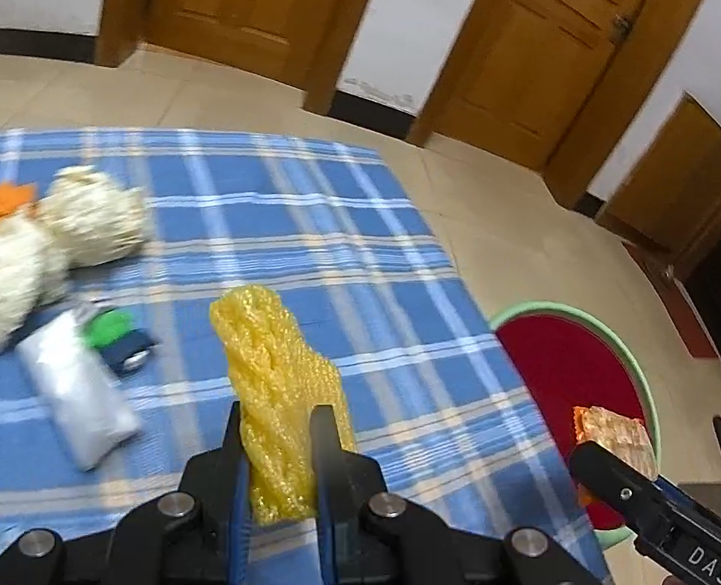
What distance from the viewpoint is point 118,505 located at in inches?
6.53

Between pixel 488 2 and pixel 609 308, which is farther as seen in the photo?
pixel 609 308

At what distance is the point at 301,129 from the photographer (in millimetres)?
1620

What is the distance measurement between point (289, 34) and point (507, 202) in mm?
1160

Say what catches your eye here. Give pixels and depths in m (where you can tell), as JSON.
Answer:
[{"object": "yellow foam net", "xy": [268, 350]}, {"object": "white plastic bag", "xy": [77, 388], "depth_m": 0.166}]

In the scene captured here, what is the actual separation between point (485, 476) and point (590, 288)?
1712mm

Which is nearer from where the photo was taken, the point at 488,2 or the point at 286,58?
the point at 488,2

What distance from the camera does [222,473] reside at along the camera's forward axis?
0.275 ft

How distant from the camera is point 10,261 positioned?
0.563 ft

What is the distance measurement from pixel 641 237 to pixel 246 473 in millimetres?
2829

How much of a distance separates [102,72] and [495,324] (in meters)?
1.767

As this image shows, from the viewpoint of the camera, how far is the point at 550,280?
1.613 meters

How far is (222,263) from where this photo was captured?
0.285 meters

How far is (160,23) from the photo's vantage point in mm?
1652

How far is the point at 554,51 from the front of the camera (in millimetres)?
1823

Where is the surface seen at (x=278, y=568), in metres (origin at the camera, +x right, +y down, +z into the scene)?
(-0.032, 0.123, 0.177)

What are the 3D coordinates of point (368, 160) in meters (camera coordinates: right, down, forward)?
(0.010, -0.132, 0.451)

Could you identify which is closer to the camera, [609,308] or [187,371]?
[187,371]
